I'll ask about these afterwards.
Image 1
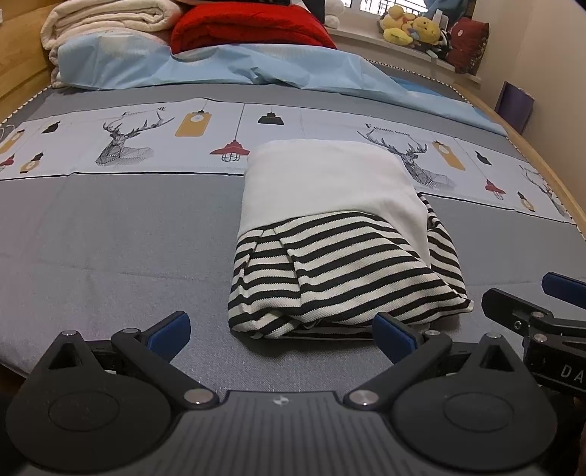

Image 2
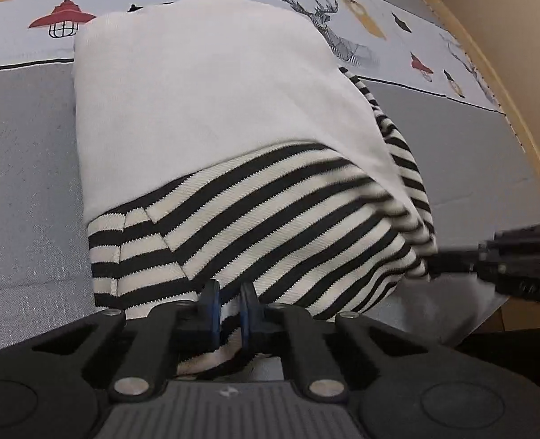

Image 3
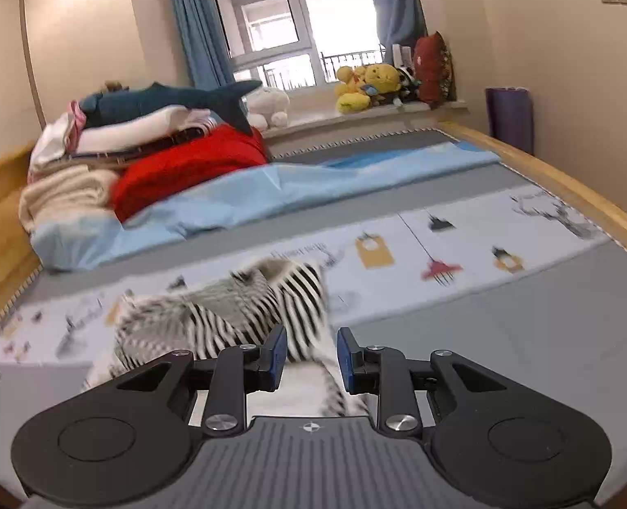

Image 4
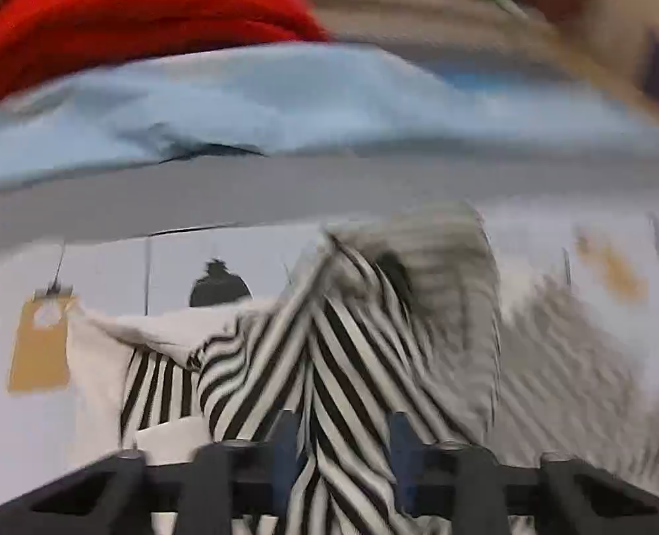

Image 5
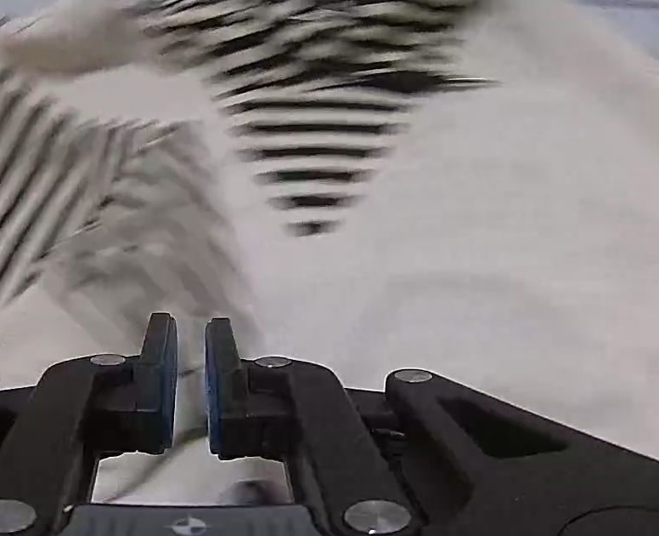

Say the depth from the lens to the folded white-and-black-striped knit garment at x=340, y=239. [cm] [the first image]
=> 26.8
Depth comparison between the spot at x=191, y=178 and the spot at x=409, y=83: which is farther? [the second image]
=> spot at x=409, y=83
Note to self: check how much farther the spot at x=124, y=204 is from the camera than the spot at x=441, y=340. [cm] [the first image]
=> 28.1
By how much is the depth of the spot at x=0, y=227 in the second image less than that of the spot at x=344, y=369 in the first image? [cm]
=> 8.6
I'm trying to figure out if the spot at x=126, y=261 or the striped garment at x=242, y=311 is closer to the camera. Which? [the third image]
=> striped garment at x=242, y=311
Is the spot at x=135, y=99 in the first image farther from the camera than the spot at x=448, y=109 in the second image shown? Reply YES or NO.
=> YES
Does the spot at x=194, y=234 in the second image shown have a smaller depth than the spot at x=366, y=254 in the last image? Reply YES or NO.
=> YES
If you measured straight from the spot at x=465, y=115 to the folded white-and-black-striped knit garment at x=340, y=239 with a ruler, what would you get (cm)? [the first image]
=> 101.0
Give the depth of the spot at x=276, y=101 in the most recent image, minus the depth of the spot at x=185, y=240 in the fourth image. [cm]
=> -13.6
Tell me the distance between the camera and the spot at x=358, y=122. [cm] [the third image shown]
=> 134.3
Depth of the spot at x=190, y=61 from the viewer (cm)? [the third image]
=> 159.3
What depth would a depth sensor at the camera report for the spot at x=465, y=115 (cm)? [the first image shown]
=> 88.3
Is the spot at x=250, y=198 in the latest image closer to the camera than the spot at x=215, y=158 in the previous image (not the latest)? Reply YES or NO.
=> YES
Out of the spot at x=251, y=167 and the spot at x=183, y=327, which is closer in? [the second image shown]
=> spot at x=183, y=327
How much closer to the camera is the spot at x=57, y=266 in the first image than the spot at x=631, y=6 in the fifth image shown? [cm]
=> 8.7
